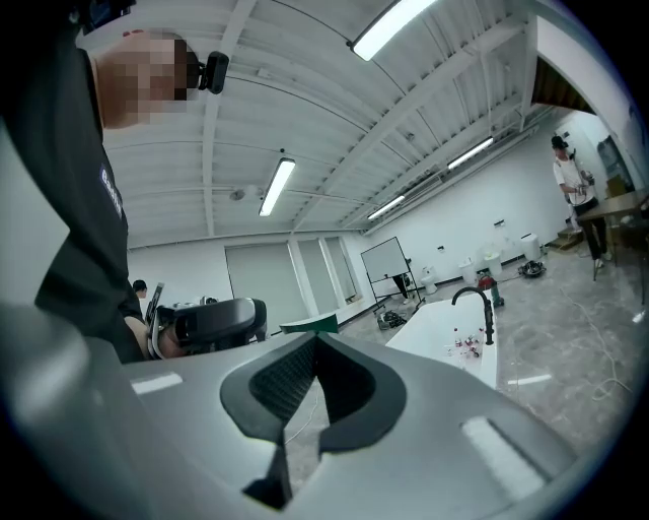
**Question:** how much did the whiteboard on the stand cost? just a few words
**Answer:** can't tell from a photo

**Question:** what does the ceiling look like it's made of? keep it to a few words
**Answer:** ridged metal panels, painted white

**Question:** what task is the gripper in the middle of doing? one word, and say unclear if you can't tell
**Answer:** unclear

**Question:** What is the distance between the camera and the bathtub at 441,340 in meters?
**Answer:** 1.25

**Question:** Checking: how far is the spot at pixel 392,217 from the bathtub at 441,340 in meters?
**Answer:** 4.37

